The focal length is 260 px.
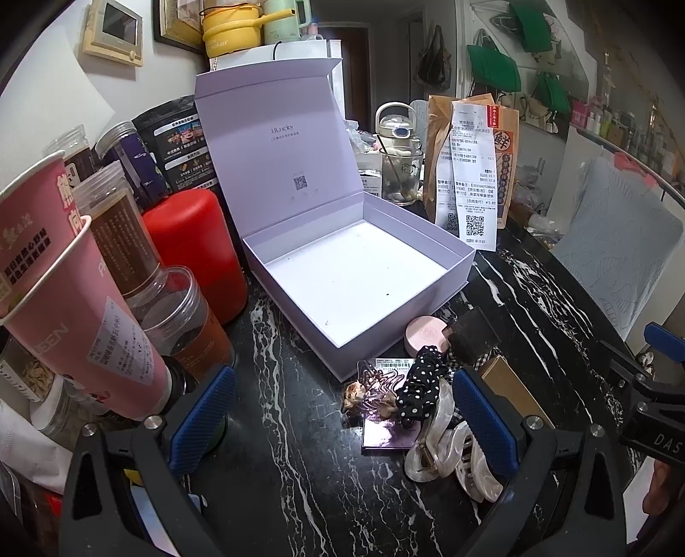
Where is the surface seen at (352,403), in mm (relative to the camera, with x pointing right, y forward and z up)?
(9, 196, -91)

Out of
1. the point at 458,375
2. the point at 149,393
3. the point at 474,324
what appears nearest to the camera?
the point at 458,375

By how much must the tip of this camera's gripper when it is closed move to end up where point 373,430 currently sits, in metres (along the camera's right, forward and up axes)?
(0.027, 0.066, -0.083)

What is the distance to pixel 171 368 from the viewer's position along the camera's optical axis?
17.4cm

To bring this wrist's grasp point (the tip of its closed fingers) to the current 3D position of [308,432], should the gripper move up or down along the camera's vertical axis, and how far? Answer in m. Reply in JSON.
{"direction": "down", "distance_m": 0.094}

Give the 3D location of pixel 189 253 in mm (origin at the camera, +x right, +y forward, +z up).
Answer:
(-148, 223, 35)

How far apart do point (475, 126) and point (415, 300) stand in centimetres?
31.0

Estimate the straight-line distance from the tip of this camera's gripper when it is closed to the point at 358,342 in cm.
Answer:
9.7

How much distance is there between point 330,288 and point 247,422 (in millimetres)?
191

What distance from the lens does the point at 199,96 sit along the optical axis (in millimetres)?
247

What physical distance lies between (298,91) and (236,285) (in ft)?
1.017

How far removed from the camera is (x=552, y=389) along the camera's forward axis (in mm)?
209

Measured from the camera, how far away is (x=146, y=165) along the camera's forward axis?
0.210 meters

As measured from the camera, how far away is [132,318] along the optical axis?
0.128m

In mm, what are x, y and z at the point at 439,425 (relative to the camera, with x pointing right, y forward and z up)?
(76, 175, -105)

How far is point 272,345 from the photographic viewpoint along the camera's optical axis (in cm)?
28.3

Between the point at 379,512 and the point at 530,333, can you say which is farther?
the point at 530,333

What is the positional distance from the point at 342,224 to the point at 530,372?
1.175 feet

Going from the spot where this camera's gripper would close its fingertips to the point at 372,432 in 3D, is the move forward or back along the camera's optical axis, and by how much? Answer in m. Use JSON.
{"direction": "forward", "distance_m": 0.064}

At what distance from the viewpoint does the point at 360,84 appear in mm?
2899

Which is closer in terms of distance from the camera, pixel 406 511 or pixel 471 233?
pixel 406 511

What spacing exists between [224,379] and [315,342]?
159mm

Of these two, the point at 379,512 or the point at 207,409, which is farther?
the point at 379,512

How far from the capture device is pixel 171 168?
26.5cm

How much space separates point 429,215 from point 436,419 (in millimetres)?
366

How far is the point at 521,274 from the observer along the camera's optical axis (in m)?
0.345

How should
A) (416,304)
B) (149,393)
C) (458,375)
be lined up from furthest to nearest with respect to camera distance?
(416,304), (149,393), (458,375)
